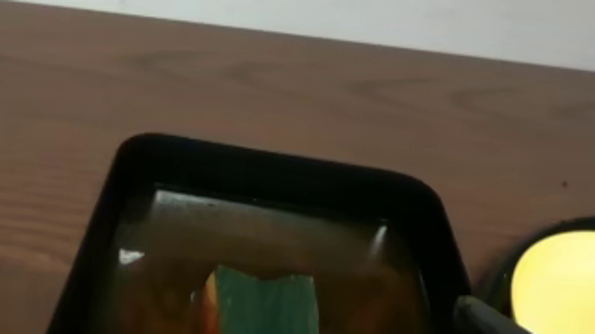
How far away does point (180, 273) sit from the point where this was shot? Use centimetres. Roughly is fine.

Maybe 32 cm.

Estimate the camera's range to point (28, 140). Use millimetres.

Estimated at 384 mm.

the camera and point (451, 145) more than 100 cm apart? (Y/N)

N

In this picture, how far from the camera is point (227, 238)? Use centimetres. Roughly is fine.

Roughly 35 cm.

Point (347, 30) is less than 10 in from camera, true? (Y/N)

N

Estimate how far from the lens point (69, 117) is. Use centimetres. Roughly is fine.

About 41 cm from the camera.

